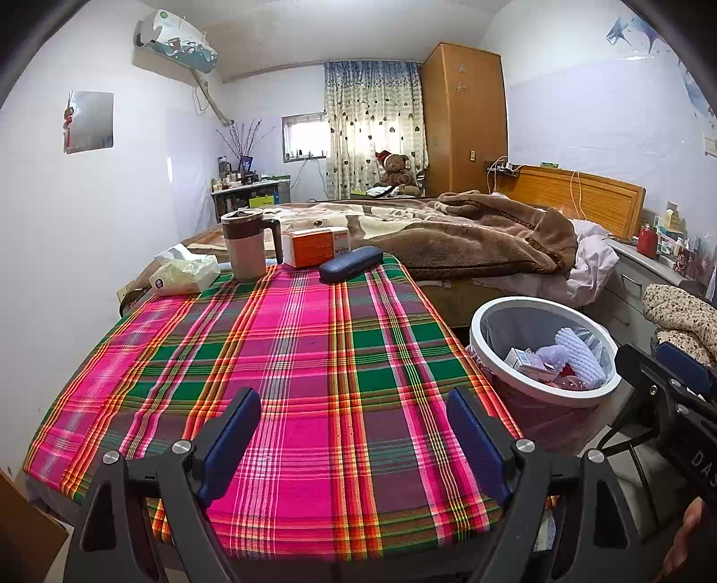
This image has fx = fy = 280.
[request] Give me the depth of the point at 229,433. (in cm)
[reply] 7.8 cm
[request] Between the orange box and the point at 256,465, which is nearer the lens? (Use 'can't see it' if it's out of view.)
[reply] the point at 256,465
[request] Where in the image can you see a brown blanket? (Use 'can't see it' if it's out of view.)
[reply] 448,233
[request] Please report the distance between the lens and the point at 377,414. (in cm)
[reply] 23.1 cm
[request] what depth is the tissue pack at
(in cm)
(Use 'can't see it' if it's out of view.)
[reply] 45.7 cm
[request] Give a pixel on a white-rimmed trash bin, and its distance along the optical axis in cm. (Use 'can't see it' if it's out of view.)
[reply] 529,302, 39.6 cm
